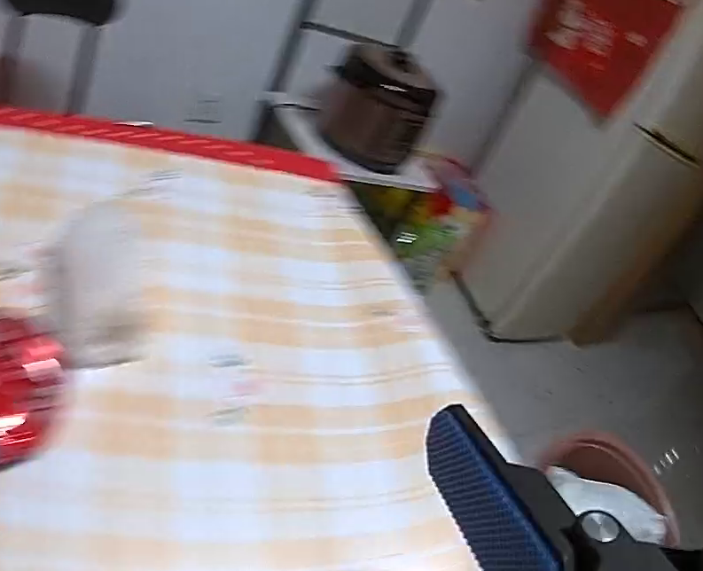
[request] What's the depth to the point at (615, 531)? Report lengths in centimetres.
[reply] It's roughly 7.4 centimetres from the lens.
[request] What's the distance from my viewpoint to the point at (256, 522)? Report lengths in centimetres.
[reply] The camera is 32.3 centimetres from the point at (256, 522).
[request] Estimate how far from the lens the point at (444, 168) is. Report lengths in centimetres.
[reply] Estimated at 192.2 centimetres.
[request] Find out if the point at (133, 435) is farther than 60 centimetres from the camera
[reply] no
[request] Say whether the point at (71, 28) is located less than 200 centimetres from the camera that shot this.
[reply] yes
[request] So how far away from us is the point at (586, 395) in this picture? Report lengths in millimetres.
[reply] About 1905 millimetres from the camera.
